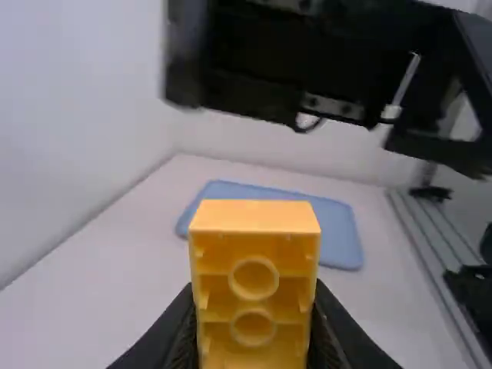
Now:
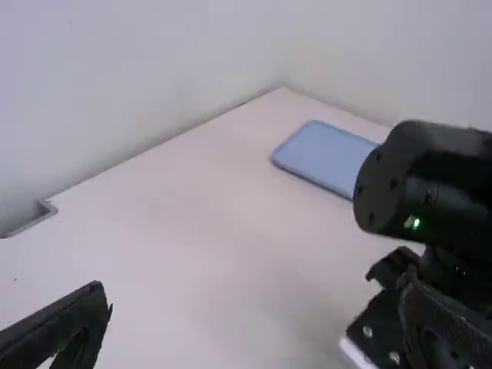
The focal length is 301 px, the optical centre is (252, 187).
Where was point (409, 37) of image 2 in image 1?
hidden
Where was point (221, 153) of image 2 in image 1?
[124, 236]
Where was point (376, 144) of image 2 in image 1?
[271, 189]
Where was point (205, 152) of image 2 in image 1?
[108, 239]
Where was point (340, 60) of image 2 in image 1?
[225, 121]
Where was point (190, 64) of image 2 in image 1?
[75, 158]
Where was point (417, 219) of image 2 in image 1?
moved
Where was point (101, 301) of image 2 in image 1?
on the gripper
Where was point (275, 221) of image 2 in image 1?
hidden
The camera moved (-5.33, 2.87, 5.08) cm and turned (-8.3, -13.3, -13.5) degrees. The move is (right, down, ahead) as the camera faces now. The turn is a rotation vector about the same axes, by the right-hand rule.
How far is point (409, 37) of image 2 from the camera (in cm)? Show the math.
Match in image 1: hidden, so can't triangulate
Estimated depth ≈ 74.8 cm
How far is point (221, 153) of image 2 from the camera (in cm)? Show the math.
Match in image 1: (124, 236)
Lens distortion: small
Corrected for the turn = (124, 236) rotated by (8.3, 13.3, 13.5) degrees = (198, 169)
Disparity in x = 198 - 221 = -23 px
Pixels from centre = 198 - 252 = -54 px
Depth = (focal length · move right - pixels from centre · move ahead) / disparity = (301 · (-5.33) - (-54) · 5.08) / (-23) = (-1604.33 - (-274.32)) / (-23) = -1330.01 / (-23) = 57.8 cm
